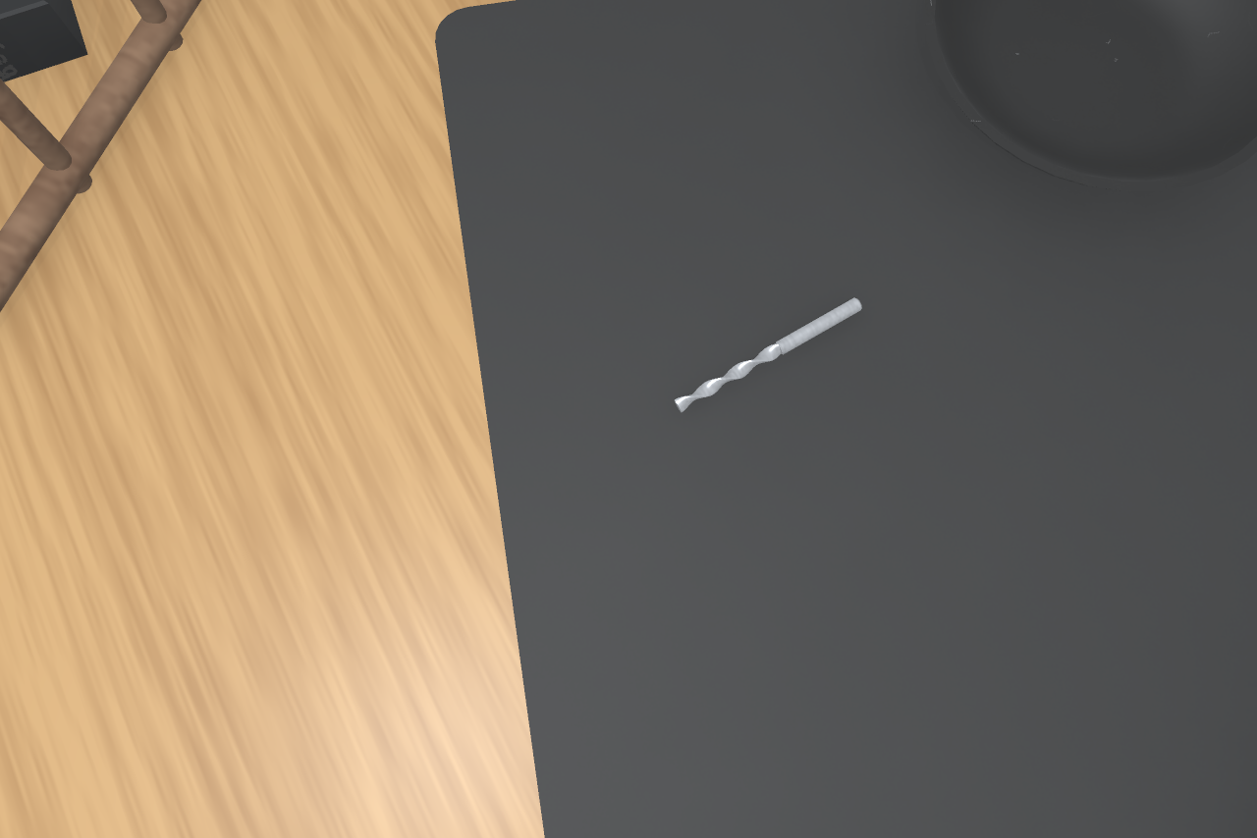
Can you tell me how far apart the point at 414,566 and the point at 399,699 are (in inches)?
1.24

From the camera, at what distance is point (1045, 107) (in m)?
0.28

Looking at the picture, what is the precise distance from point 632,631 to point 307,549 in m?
0.08

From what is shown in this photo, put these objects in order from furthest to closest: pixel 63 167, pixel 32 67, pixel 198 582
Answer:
1. pixel 32 67
2. pixel 63 167
3. pixel 198 582

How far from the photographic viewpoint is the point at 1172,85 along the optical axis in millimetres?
286

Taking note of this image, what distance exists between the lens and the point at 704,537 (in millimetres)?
248

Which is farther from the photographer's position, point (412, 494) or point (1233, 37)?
point (1233, 37)

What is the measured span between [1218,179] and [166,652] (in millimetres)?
305

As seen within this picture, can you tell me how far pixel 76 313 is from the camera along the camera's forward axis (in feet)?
0.87

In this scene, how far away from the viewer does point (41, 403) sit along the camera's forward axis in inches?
10.17

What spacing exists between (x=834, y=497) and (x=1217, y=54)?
174 millimetres

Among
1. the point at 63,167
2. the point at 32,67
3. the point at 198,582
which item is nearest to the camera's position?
the point at 198,582

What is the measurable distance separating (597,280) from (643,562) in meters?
0.08

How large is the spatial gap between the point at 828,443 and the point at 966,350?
0.05 metres

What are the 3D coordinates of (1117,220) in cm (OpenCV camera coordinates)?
(13.5, -5.5, 27.7)

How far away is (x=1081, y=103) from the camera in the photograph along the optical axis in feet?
0.93

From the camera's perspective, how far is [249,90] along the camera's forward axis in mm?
289

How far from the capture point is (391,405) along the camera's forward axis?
0.26 metres

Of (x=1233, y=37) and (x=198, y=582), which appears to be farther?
(x=1233, y=37)

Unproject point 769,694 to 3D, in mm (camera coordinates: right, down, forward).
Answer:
(33, 65, 236)

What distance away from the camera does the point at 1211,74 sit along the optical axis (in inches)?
11.21

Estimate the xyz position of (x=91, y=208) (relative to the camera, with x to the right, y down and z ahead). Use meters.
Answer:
(-0.149, -0.058, 0.277)
